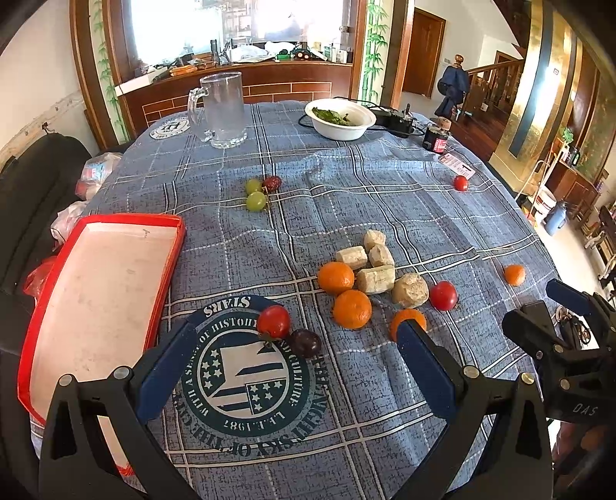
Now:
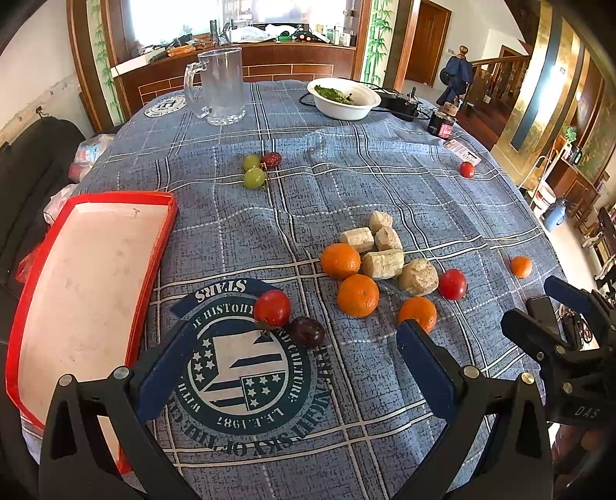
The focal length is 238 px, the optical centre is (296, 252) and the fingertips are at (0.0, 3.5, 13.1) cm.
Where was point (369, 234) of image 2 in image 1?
[362, 252]
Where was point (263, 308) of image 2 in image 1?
[265, 322]
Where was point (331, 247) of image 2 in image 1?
[327, 265]
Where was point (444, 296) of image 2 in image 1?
[436, 307]
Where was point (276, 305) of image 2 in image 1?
[277, 318]
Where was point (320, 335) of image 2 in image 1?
[318, 345]
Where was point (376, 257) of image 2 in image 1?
[369, 273]
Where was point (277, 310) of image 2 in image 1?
[278, 323]
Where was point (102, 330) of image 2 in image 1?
[115, 342]
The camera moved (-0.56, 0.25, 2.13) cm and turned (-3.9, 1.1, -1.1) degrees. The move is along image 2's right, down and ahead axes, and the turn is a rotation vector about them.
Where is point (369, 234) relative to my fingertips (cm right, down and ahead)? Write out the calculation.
Match in image 1: (362, 252)
Lens distortion: small
Corrected for the turn = (362, 252) rotated by (3.9, -1.1, 1.1) degrees = (357, 237)
Disparity in x = 357 - 369 = -12 px
Pixels from centre = 357 - 296 = 61 px
Depth = (focal length · move right - pixels from centre · move ahead) / disparity = (238 · (-0.56) - 61 · 2.13) / (-12) = (-133.28 - 129.93) / (-12) = -263.21 / (-12) = 21.9 cm
Right of the camera ≈ 6.9 cm
Down from the camera ≈ -1.7 cm
Offset = (right, down, depth) - fingertips = (6.9, -1.7, 21.9) - (0.0, 3.5, 13.1) = (6.9, -5.2, 8.8) cm
Would closing now pinch that exact spot? no
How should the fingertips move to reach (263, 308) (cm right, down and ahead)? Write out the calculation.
Match in image 1: (265, 322)
Lens distortion: small
Corrected for the turn = (265, 322) rotated by (3.9, -1.1, 1.1) degrees = (260, 304)
Disparity in y = 304 - 308 = -4 px, too small to triangulate
Depth ≈ 17.9 cm
Right of the camera = (x - centre x) · depth / focal length = (263 - 296) · 17.9 / 238 = -2.5 cm
Down from the camera = (y - centre y) · depth / focal length = (308 - 252) · 17.9 / 238 = 4.2 cm
Offset = (right, down, depth) - fingertips = (-2.5, 4.2, 17.9) - (0.0, 3.5, 13.1) = (-2.5, 0.7, 4.8) cm
Would closing now pinch that exact spot? no
